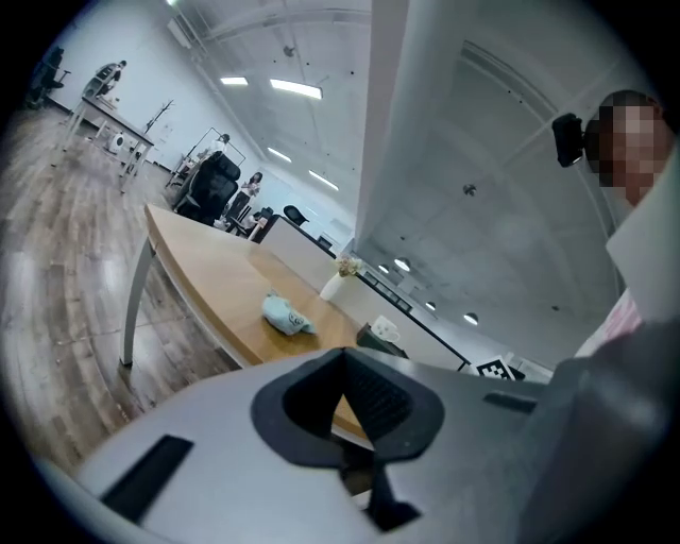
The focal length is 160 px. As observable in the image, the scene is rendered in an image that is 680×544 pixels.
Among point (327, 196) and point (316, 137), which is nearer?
point (316, 137)

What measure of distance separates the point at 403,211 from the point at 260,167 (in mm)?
5650

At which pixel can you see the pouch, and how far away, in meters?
(287, 315), 0.342 meters

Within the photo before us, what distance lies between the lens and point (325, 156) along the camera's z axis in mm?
4218

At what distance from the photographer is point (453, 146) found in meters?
1.814

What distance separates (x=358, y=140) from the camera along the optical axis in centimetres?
302.5

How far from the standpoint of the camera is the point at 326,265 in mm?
1027

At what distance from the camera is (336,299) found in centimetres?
100.8

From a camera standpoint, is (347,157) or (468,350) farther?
(468,350)

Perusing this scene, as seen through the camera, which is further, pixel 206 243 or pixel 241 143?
pixel 241 143

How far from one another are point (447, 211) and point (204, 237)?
408.5cm

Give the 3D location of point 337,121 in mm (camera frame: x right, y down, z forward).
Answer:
(-69, -3268, 2771)

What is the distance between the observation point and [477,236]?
2.945 m

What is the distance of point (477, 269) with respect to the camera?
3747 millimetres

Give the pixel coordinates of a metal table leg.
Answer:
(133, 308)

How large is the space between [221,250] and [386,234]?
5.954 m

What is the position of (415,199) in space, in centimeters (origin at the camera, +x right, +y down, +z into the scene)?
(183.7, -172.4, 349.8)

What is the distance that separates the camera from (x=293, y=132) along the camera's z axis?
3807 millimetres

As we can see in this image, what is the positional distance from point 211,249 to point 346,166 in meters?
4.767
